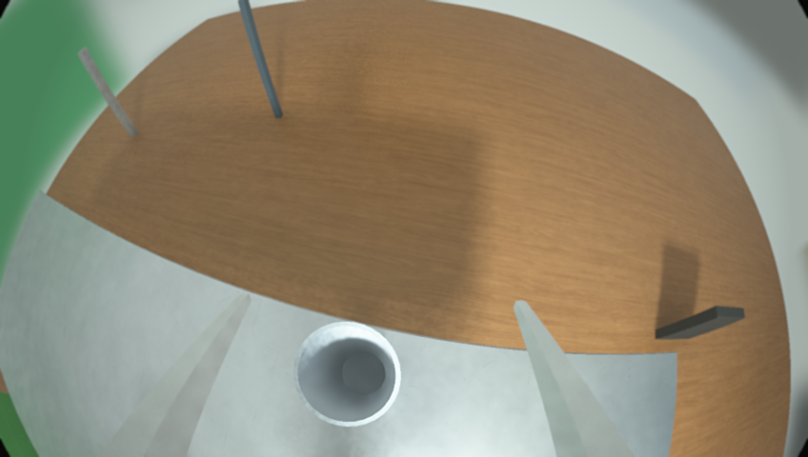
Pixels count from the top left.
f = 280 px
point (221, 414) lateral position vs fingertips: 18.8 cm left
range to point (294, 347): 26.1 cm
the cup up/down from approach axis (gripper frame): 16.9 cm down
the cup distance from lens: 24.7 cm
